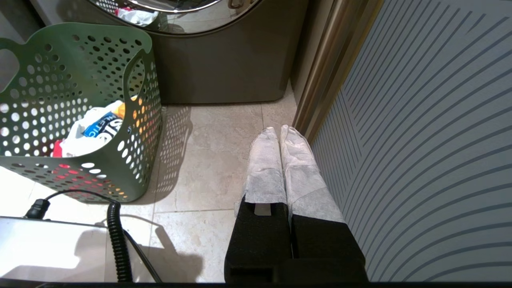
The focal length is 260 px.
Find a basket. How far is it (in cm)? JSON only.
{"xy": [86, 61], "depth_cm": 71.1}
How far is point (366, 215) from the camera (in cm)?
32.9
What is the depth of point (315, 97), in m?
0.328
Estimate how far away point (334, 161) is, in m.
0.430
